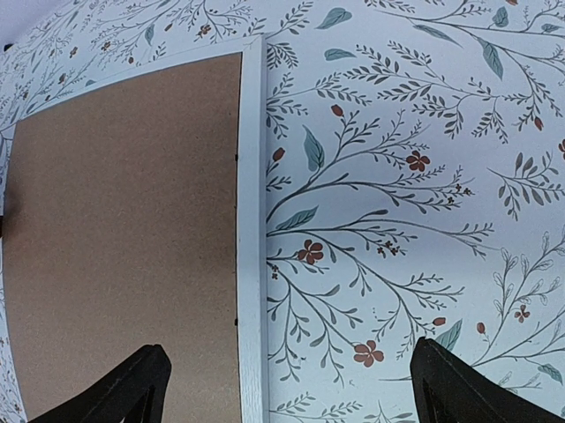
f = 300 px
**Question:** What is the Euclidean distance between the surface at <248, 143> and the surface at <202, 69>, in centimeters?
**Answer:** Roughly 8.2 centimeters

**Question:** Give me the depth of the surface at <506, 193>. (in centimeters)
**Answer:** Roughly 16.2 centimeters

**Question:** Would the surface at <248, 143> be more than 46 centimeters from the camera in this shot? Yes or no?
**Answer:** No

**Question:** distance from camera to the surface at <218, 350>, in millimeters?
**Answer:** Roughly 183 millimeters

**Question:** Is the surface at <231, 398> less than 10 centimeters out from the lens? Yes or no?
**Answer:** No

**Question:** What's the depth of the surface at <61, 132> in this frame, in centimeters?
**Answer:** Roughly 25.6 centimeters

